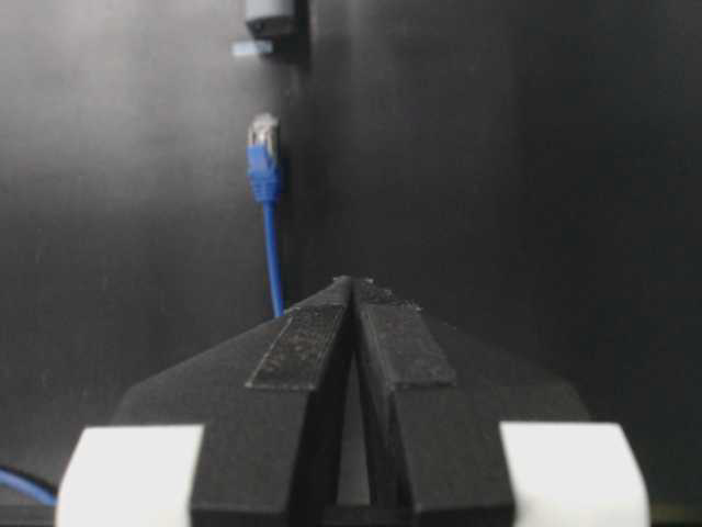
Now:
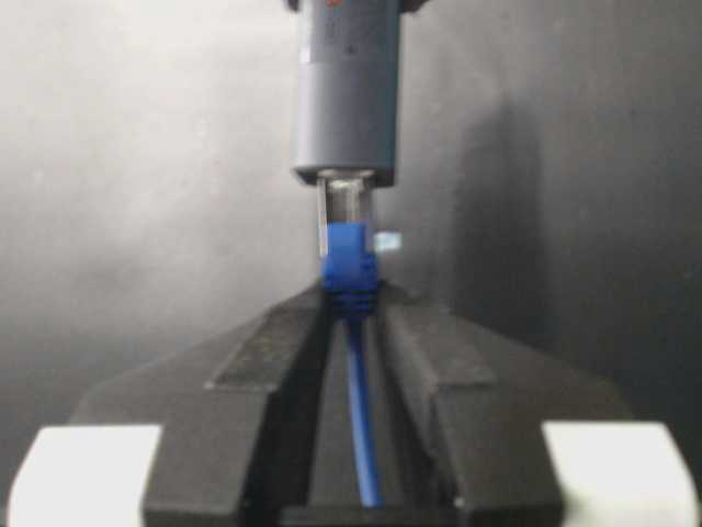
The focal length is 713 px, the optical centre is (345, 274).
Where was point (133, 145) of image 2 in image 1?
out of view
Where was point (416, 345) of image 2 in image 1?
on the gripper
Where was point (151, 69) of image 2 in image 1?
out of view
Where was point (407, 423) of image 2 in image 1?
on the gripper
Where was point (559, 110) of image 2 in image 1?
out of view
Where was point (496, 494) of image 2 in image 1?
on the gripper
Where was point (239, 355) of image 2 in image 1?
on the gripper
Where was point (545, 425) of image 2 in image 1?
on the gripper
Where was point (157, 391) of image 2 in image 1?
on the gripper
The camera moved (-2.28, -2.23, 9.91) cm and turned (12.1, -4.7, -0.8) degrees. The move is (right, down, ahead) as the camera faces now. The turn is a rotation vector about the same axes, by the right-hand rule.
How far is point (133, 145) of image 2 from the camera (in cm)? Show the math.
Match in image 1: out of view, so can't triangulate
Depth by eye ≈ 25.8 cm
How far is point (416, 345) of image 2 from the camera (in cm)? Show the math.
Match in image 1: it moves with the camera, so can't triangulate
Depth by eye ≈ 10.7 cm
